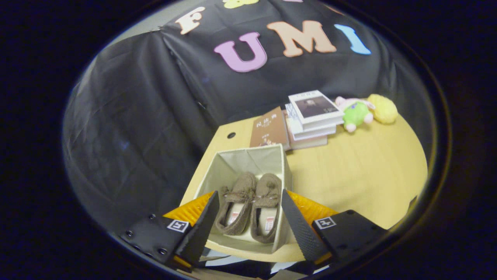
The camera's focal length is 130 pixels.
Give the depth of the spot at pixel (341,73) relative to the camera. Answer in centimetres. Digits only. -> 52.0
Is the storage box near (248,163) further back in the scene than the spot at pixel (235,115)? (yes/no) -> no
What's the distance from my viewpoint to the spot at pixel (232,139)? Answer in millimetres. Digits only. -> 692
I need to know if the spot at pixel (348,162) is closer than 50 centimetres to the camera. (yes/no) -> yes
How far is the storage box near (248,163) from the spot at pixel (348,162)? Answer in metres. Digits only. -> 0.336
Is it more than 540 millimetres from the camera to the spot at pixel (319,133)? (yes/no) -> no
